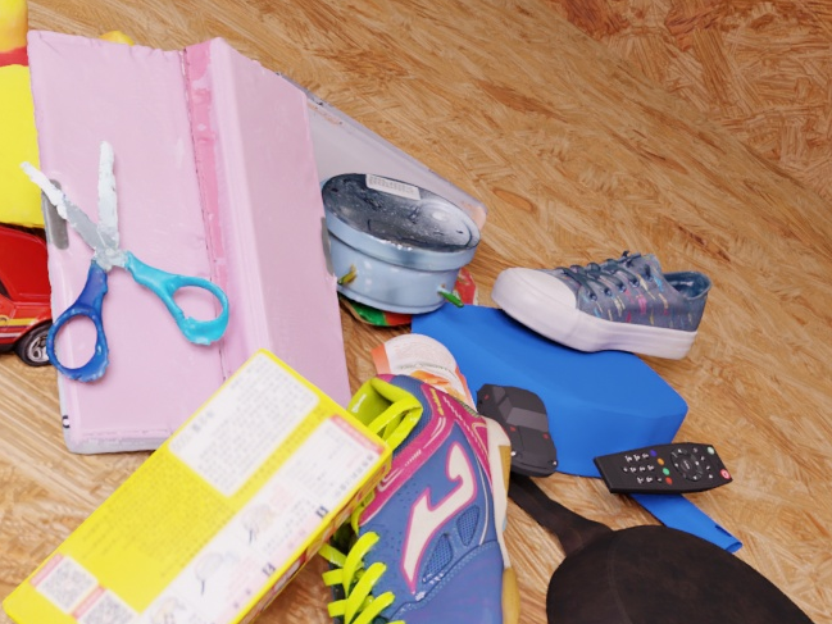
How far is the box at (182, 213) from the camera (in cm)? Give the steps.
Edges: (151, 47), (151, 450)
True size: about 22.0 cm
Size in the image = 450 - 47 = 403 px
Focal length: about 1180 px
Distance from the camera = focal length * true size / size in the image = 1180 * 22.0 / 403 = 64.4 cm
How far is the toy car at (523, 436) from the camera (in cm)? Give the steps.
Edges: (497, 384), (549, 476)
True size: about 6.8 cm
Size in the image = sqrt((549 - 497)^2 + (476 - 384)^2) = 106 px
Distance from the camera = focal length * true size / size in the image = 1180 * 6.8 / 106 = 75.7 cm
